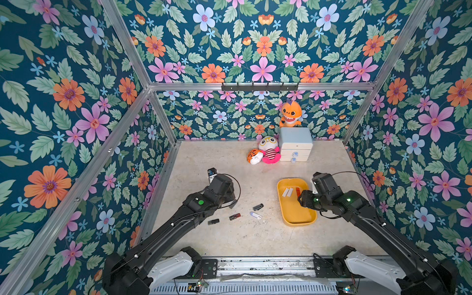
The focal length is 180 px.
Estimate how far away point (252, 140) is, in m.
1.266
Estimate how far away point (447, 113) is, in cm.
62.7
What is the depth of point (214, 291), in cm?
70.6
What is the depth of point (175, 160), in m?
1.134
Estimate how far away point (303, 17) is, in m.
0.733
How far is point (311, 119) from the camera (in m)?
1.142
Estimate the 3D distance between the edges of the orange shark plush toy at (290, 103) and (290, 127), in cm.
13.6
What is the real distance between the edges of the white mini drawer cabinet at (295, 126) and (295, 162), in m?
0.215
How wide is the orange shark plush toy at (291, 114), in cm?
10.5
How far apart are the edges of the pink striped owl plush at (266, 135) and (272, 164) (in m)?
0.183
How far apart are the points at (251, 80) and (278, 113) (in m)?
0.270
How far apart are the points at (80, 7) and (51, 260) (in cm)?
79.9
